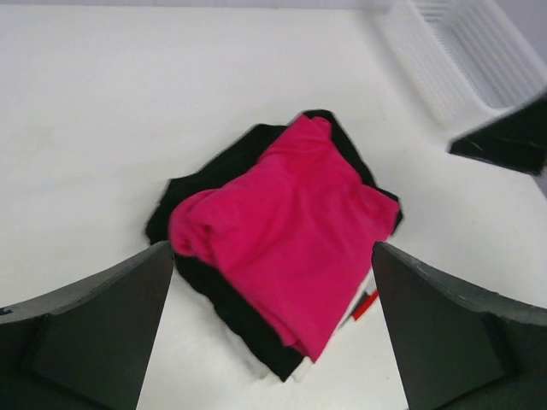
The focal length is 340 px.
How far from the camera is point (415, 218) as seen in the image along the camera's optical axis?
1.751 ft

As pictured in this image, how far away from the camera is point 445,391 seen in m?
0.086

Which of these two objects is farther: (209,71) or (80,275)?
(209,71)

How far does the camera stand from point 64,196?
393mm

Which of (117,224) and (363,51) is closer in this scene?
(117,224)

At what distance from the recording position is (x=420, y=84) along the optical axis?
666mm

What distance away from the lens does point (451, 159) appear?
613 mm

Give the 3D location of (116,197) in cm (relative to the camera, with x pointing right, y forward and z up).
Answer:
(-19.5, 40.9, 1.5)

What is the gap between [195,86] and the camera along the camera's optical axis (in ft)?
1.672

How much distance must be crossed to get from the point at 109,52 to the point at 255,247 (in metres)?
0.385

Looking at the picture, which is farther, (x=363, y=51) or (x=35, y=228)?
(x=363, y=51)

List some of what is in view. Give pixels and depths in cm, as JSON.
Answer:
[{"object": "pink tee", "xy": [291, 231], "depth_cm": 35.2}]

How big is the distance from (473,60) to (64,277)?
2.973 ft

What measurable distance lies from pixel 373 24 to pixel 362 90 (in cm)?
20.9

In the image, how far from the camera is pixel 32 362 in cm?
6.4

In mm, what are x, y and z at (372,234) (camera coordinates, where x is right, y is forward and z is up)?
(114, 395, -28)

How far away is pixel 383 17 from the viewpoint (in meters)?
0.720

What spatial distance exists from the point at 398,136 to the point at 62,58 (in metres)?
0.540
